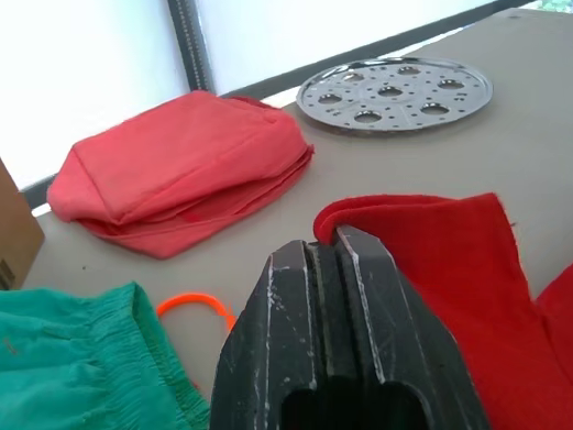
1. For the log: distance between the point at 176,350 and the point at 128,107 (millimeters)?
Somewhere around 464 mm.
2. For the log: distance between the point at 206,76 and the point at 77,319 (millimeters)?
Somewhere around 496 mm.
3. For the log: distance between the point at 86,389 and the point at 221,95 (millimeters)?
Somewhere around 568 mm.
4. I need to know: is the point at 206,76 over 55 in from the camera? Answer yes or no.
no
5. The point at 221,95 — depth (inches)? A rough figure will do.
Looks like 28 in.
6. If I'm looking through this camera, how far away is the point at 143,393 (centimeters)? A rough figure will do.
Approximately 21 cm.
